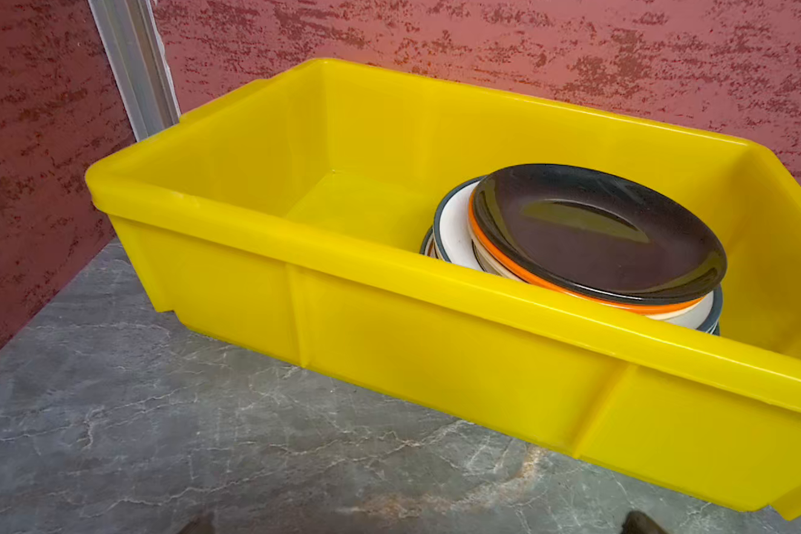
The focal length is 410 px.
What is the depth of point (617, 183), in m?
0.30
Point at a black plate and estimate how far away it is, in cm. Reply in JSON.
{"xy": [595, 236], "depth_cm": 26.5}
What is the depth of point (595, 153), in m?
0.33
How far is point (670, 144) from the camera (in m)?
0.31
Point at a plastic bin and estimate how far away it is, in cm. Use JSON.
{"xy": [439, 346], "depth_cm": 19.0}
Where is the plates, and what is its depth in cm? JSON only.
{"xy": [454, 227], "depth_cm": 27.7}
